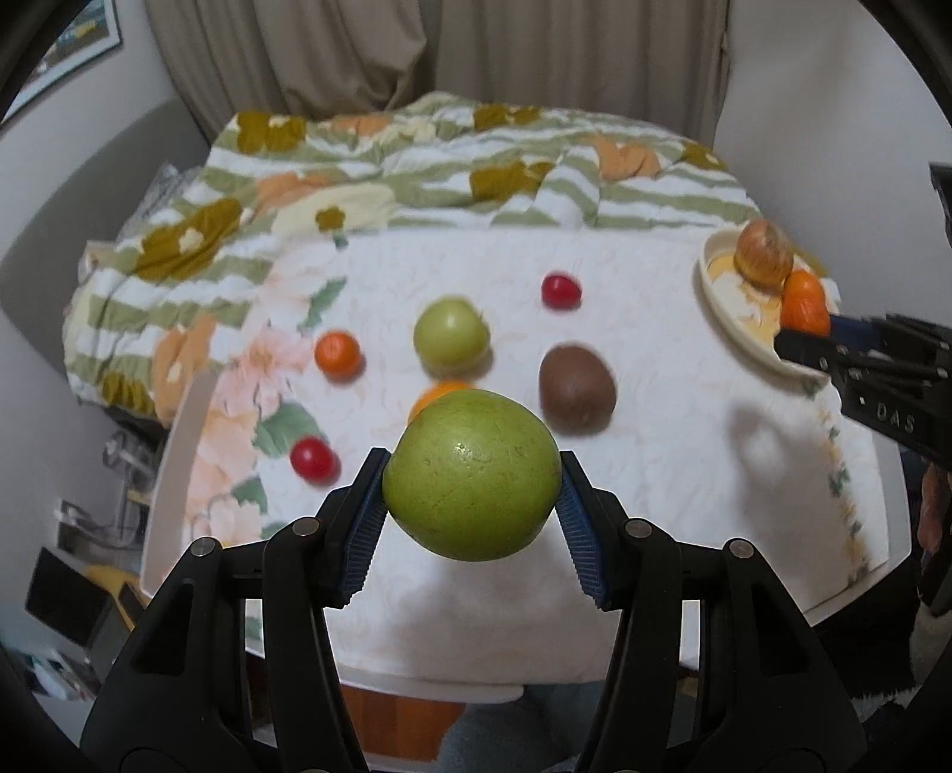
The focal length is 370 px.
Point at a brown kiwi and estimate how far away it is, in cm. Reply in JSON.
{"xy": [576, 385], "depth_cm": 22.4}
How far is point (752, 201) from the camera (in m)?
0.703
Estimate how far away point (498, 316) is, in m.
0.306
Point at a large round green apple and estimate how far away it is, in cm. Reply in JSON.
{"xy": [474, 471], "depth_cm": 8.4}
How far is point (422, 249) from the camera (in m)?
0.360
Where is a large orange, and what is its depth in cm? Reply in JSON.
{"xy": [338, 355], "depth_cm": 26.1}
